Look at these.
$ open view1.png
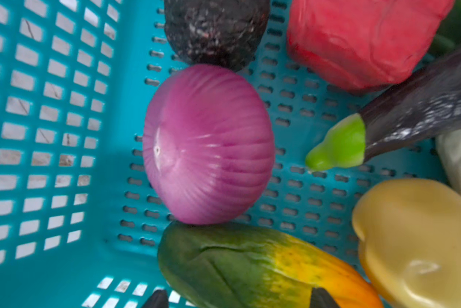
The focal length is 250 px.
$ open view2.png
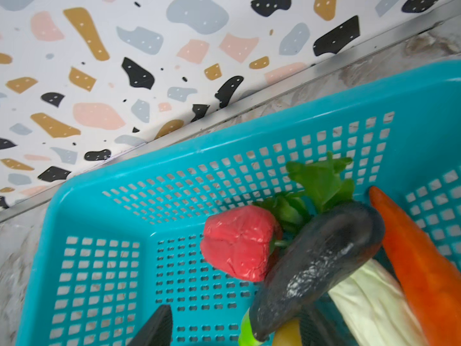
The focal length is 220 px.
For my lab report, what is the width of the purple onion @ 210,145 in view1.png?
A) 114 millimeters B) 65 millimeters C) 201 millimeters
B)
